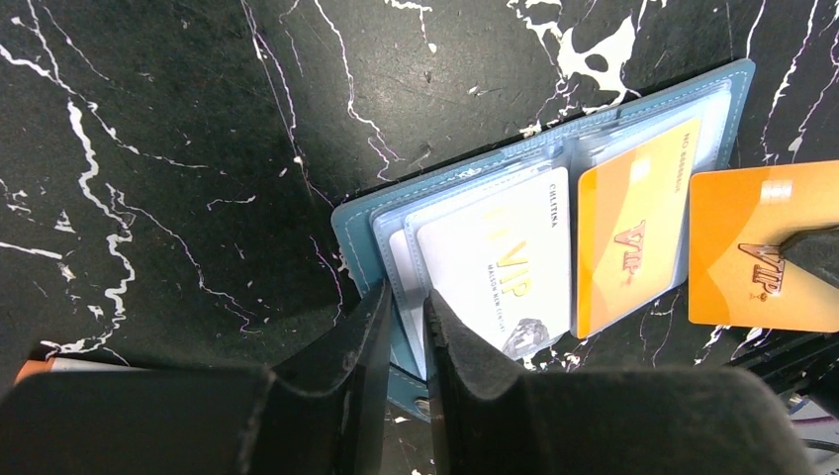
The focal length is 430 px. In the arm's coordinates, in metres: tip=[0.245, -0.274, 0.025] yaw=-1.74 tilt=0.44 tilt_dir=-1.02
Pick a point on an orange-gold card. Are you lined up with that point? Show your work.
Orange-gold card: pixel (756, 205)
Going straight down, the gripper lands at: (404, 292)
Gap right in the picture ~ 0.132 m
Gap up in the picture ~ 0.022 m
Picture right, in the arm's axes = (cos(yaw), sin(yaw)) = (cos(-1.74), sin(-1.74)) = (-0.168, -0.986)
Picture up, in the arm's axes = (-sin(yaw), cos(yaw)) = (0.986, -0.168)
Move = gap right * picture right + gap up * picture up = 0.132 * (-0.168, -0.986) + 0.022 * (0.986, -0.168) = (0.000, -0.134) m
Goal = tip + move = (0.245, -0.274) + (0.000, -0.134) = (0.245, -0.408) m
Length of the move = sqrt(0.000**2 + (-0.134)**2) = 0.134 m
Lined up (within 0.02 m)? 0.134 >= 0.02, so no
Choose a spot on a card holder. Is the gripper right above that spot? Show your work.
Card holder: pixel (621, 121)
Going straight down, the gripper lands at: (404, 292)
Gap right in the picture ~ 0.079 m
Gap up in the picture ~ 0.052 m
Picture right, in the arm's axes = (cos(yaw), sin(yaw)) = (cos(-1.74), sin(-1.74)) = (-0.168, -0.986)
Picture up, in the arm's axes = (-sin(yaw), cos(yaw)) = (0.986, -0.168)
Move = gap right * picture right + gap up * picture up = 0.079 * (-0.168, -0.986) + 0.052 * (0.986, -0.168) = (0.038, -0.087) m
Goal = tip + move = (0.245, -0.274) + (0.038, -0.087) = (0.283, -0.361) m
Length of the move = sqrt(0.038**2 + (-0.087)**2) = 0.095 m
Lined up (within 0.02 m)? 0.095 >= 0.02, so no
